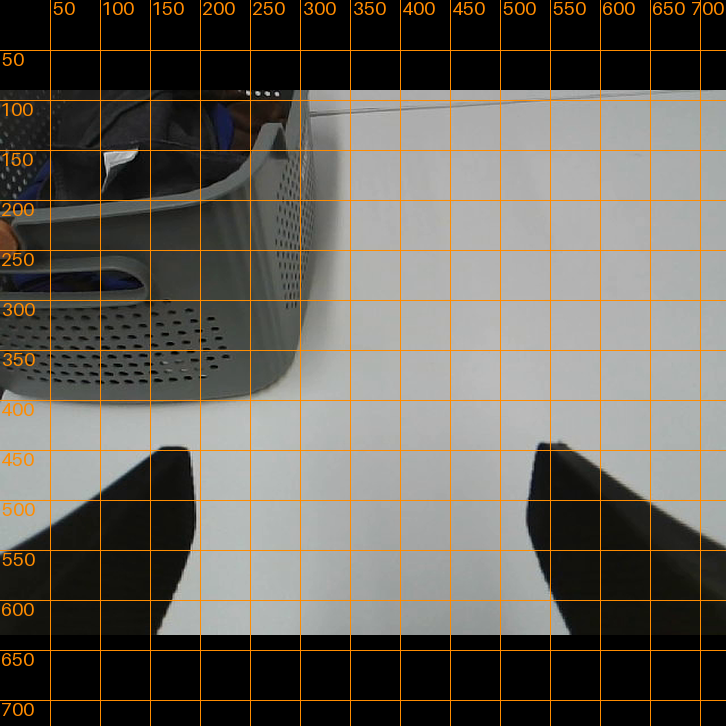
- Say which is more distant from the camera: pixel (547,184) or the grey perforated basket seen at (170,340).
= pixel (547,184)
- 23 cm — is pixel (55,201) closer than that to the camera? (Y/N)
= N
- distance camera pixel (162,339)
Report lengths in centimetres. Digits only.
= 35.8
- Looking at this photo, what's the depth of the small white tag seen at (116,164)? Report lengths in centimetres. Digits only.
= 41.2
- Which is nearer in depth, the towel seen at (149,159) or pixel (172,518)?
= pixel (172,518)
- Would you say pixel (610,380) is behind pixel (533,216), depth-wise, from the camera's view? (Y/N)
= N
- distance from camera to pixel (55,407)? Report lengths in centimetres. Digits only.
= 42.8
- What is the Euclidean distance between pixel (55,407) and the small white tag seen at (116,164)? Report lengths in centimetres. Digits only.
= 18.8
